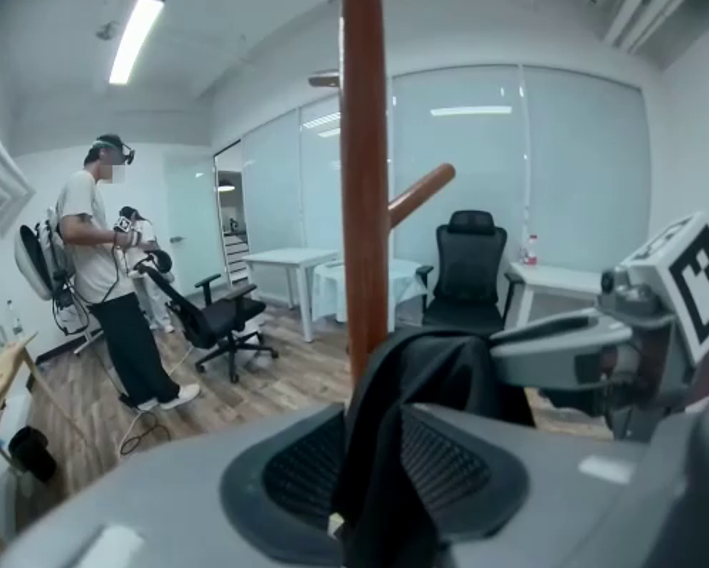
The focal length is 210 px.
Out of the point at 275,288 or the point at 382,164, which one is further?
the point at 275,288

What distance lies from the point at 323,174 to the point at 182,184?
2537 millimetres

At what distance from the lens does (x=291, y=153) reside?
2.28 metres

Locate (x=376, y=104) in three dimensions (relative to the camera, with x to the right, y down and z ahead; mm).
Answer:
(13, -117, 118)

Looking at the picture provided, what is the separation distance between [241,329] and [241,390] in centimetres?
44.6

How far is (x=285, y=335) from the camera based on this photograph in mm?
2092

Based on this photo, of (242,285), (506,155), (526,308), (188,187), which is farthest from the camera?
(242,285)

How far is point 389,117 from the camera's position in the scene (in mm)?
1683

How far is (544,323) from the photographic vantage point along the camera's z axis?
131 mm

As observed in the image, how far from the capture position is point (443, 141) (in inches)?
60.47

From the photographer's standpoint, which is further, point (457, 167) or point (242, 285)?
point (242, 285)

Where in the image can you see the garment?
(383, 473)

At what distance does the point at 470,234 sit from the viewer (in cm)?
145.9

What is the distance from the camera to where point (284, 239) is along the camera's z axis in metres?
2.66

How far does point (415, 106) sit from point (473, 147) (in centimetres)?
63.2

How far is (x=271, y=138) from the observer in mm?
2381

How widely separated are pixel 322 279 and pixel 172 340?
204.1 cm

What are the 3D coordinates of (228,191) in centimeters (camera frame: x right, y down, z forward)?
(-221.6, -165.0, 339.2)
